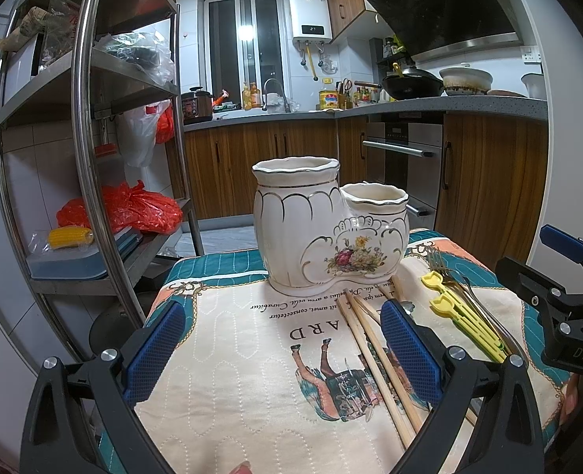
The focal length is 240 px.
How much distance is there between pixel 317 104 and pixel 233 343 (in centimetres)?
212.6

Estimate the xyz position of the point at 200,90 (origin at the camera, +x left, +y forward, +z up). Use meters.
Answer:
(0.656, 1.449, 1.079)

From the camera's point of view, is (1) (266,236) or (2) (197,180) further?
(2) (197,180)

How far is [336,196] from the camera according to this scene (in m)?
0.22

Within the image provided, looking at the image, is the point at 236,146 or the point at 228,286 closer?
the point at 228,286

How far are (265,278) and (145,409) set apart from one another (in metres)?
0.19

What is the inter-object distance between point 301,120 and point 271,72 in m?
0.86

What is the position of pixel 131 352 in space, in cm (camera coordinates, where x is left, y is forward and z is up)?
(5.5, 6.3, -4.0)

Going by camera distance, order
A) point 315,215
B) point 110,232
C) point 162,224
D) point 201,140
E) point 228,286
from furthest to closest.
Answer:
point 201,140
point 162,224
point 110,232
point 228,286
point 315,215

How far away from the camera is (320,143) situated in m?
1.57

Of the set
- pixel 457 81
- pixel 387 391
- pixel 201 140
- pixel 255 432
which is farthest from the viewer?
pixel 201 140

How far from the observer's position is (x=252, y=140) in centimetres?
149.5

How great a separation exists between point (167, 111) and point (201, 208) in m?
0.73

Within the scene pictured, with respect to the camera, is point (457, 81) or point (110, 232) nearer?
point (110, 232)

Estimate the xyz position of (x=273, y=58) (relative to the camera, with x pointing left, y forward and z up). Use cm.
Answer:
(14.2, 180.8, 165.3)

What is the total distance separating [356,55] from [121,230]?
2.08 m

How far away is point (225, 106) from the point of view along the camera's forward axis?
73.79 inches

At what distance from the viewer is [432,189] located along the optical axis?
70.4cm

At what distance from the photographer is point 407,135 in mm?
783

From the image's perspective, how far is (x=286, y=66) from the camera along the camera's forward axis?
179.0 centimetres

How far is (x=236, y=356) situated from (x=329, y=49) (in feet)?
7.74

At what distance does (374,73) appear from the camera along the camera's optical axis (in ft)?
5.30

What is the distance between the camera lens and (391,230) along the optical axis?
0.23 metres
